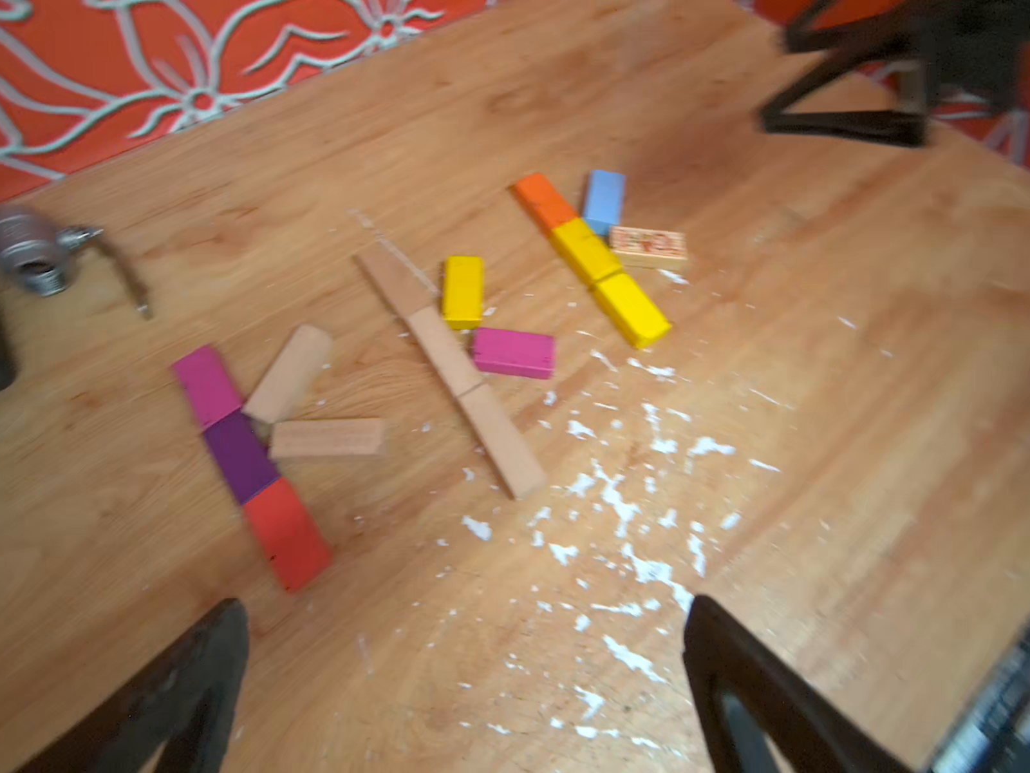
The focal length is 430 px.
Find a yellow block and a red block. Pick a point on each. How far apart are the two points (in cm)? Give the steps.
Yellow block: at (622, 299), depth ~ 34.4 cm
Red block: at (287, 533), depth ~ 26.7 cm
Offset across the image ~ 27.7 cm
Depth offset = 34.4 - 26.7 = 7.7 cm
Total distance = sqrt(offset across the image**2 + depth offset**2) = sqrt(27.7**2 + 7.7**2) = 28.8 cm
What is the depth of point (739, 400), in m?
0.320
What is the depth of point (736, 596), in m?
0.264
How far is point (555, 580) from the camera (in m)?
0.269
